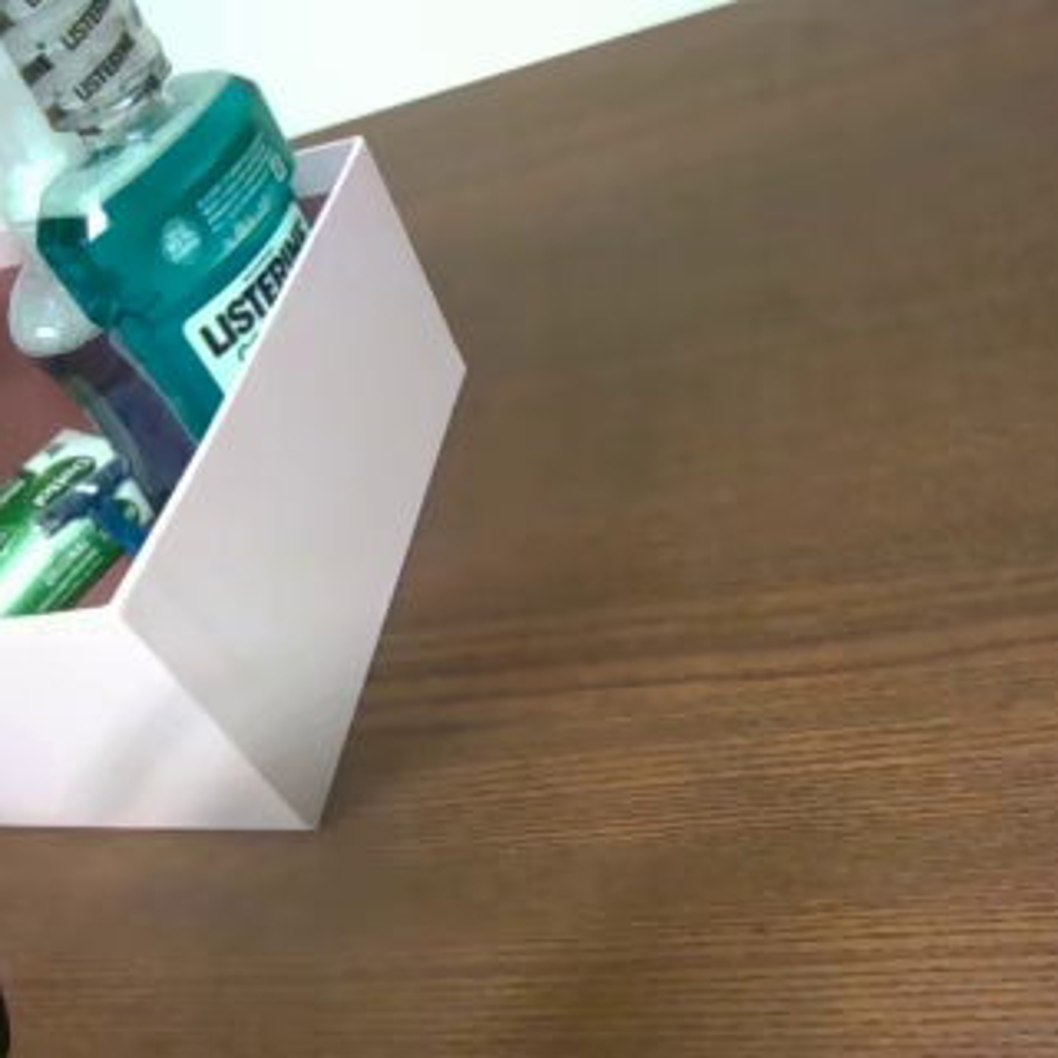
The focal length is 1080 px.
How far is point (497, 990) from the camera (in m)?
0.236
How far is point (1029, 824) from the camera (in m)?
0.222
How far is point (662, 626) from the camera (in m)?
0.289
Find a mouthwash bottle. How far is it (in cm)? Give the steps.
Location: (170, 233)
Opposite edges: (38, 231), (290, 173)
Apparent size = √((290 − 38)² + (231 − 173)²) = 259 px
Actual size ≈ 6.6 cm
Distance from the camera = focal length × actual size ÷ apparent size = 1080 × 6.6 ÷ 259 = 27.5 cm
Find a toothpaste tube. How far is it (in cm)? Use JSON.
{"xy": [31, 550], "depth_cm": 36.5}
